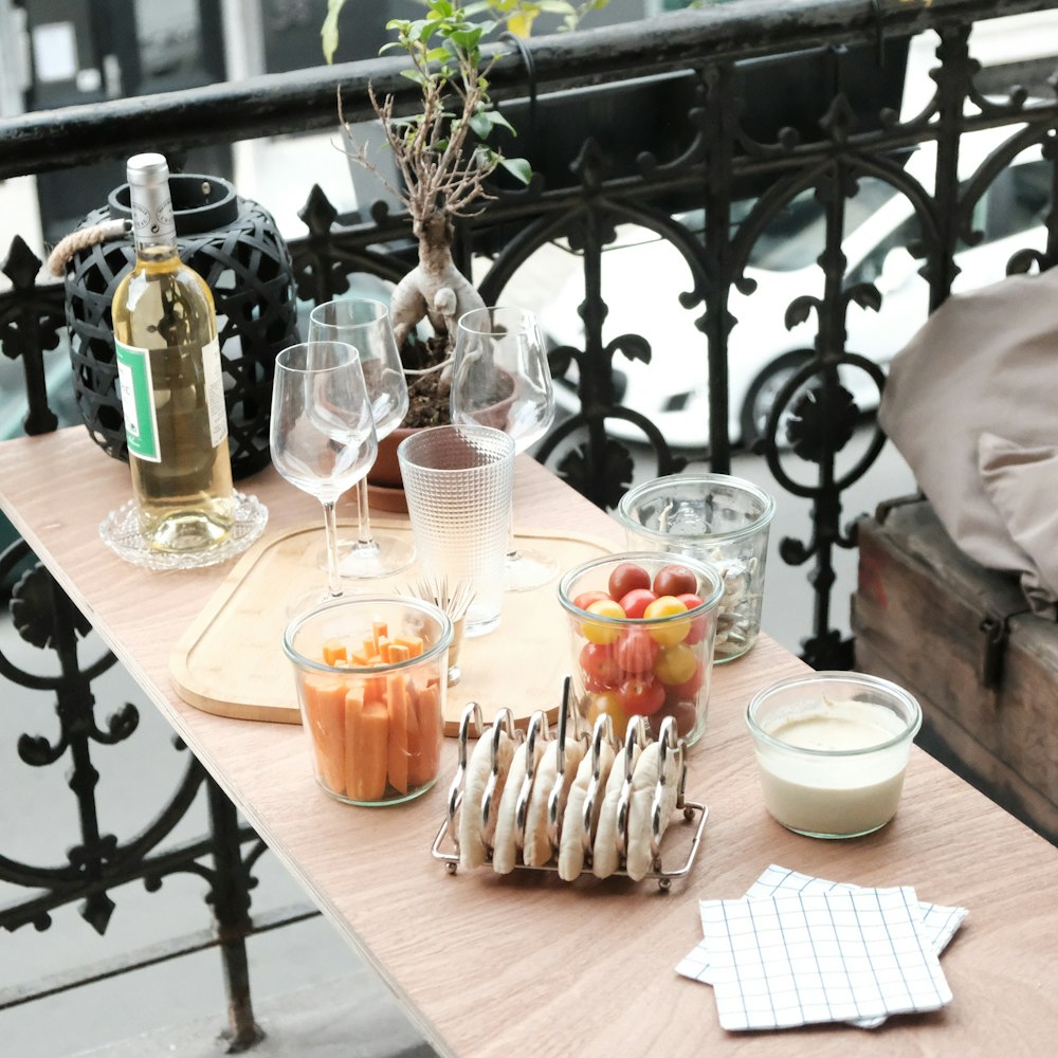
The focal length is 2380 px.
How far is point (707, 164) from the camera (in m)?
2.08
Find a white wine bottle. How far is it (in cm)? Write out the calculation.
Position in the image: (169, 379)
Endpoints: (144, 153), (188, 550)
Apparent size = sqrt((188 - 144)^2 + (550 - 153)^2) = 399 px
Actual size: about 28.6 cm
Distance = focal length * actual size / apparent size = 2380 * 28.6 / 399 = 170.6 cm
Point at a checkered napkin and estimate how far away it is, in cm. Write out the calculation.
Position in the image: (820, 953)
Endpoints: (680, 962), (945, 945)
Apparent size = sqrt((945 - 680)^2 + (962 - 945)^2) = 266 px
Actual size: about 14.7 cm
Distance = focal length * actual size / apparent size = 2380 * 14.7 / 266 = 131.5 cm
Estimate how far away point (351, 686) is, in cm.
143.7
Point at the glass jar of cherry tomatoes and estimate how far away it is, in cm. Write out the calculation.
Position in the image: (643, 638)
Endpoints: (628, 553), (658, 733)
Apparent size = sqrt((658 - 628)^2 + (733 - 553)^2) = 182 px
Actual size: about 11.4 cm
Distance = focal length * actual size / apparent size = 2380 * 11.4 / 182 = 149.1 cm
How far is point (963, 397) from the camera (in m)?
2.12
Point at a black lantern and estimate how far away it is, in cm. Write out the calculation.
Position in the image: (237, 298)
Endpoints: (125, 459), (231, 186)
Apparent size = sqrt((231 - 125)^2 + (459 - 186)^2) = 293 px
Actual size: about 22.1 cm
Distance = focal length * actual size / apparent size = 2380 * 22.1 / 293 = 179.5 cm
